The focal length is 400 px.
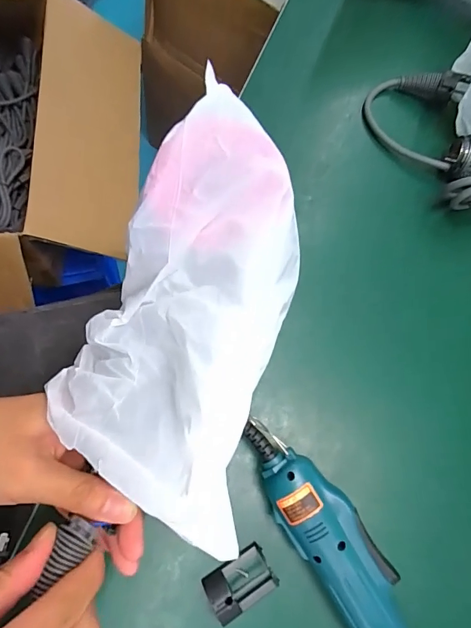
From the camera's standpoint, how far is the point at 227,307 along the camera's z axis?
0.628 feet

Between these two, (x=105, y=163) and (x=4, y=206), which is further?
(x=105, y=163)

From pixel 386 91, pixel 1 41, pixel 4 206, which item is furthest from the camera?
pixel 1 41

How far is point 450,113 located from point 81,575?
48.7 cm

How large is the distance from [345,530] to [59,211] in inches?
46.29

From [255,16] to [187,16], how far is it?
0.163 meters

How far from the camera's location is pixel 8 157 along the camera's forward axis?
2.108ft

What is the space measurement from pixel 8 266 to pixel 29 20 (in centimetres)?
46.3

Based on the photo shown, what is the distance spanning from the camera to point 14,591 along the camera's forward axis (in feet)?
0.635

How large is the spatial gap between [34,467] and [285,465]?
15.1 cm

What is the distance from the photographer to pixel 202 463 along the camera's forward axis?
17.9cm

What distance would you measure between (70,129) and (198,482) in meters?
1.074

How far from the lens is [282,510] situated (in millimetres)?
260

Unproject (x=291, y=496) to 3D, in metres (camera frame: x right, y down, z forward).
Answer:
(0.036, 0.117, 0.257)

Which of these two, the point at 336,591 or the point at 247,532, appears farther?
the point at 247,532

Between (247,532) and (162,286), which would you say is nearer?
(162,286)

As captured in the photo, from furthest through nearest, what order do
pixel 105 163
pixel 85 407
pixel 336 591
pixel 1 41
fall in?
pixel 105 163 → pixel 1 41 → pixel 336 591 → pixel 85 407

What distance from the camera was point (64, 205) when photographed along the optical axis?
3.828 ft

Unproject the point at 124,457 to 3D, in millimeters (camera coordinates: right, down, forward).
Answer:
(-51, 66, 185)

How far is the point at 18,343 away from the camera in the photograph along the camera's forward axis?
48.3 cm

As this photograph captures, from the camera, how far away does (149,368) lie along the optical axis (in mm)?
216

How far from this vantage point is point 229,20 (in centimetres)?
77.0

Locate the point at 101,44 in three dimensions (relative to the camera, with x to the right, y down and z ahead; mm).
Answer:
(-275, -552, 821)
